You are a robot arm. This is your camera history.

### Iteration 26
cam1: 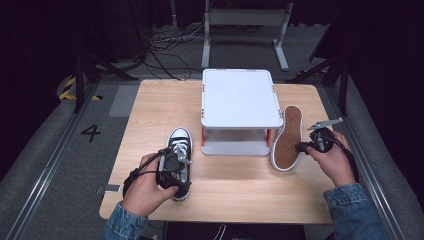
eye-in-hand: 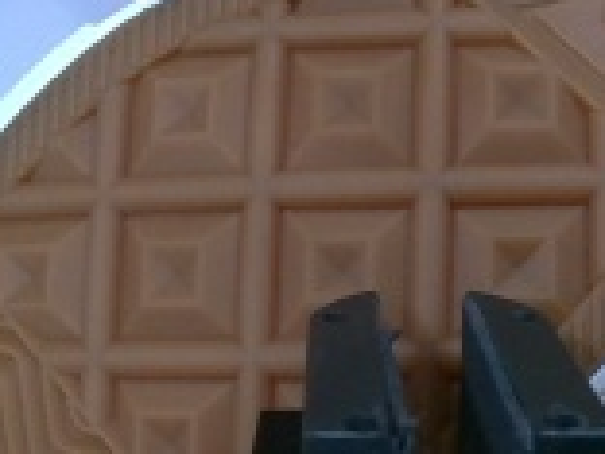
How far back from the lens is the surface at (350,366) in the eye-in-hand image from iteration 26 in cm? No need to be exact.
8cm

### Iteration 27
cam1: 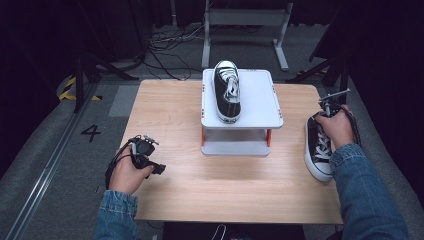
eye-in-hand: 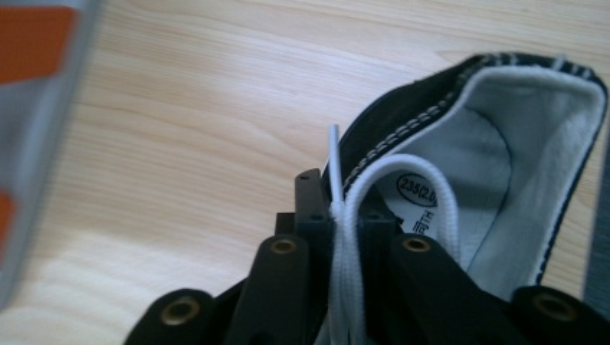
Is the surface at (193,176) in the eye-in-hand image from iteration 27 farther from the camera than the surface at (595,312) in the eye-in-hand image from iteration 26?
yep
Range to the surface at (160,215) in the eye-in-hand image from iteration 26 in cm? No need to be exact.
13cm

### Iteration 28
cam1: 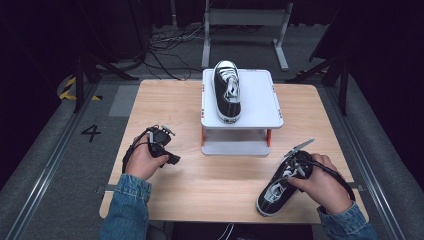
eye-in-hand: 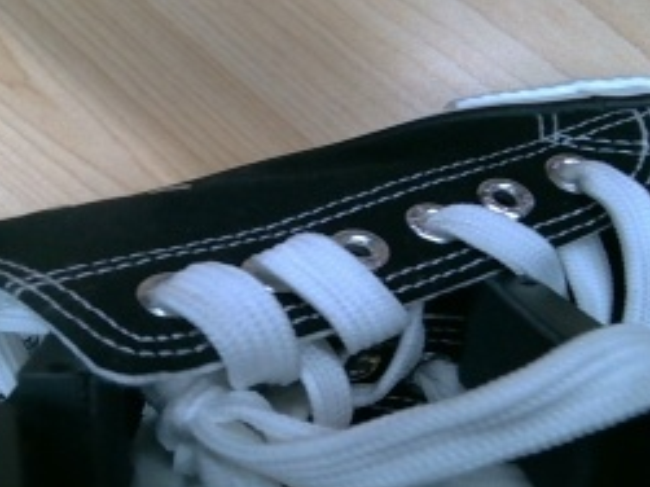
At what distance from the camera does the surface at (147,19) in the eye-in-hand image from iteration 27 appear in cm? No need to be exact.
18cm
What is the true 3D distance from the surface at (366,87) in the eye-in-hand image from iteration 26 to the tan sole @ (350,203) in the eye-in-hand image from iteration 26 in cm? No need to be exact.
2cm
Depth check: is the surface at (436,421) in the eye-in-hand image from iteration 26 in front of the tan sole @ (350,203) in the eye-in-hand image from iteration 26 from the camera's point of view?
yep
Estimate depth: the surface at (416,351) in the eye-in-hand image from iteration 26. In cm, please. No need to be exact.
10cm
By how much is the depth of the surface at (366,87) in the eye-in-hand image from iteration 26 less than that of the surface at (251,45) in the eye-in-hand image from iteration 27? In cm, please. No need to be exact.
5cm
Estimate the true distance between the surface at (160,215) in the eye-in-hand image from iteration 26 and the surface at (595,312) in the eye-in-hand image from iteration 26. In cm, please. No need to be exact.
6cm
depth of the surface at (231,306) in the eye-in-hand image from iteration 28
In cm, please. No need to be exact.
8cm
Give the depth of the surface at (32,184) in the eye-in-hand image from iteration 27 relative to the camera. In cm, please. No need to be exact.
17cm
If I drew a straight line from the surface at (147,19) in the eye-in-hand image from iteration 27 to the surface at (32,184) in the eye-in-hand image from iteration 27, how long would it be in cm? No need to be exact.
11cm
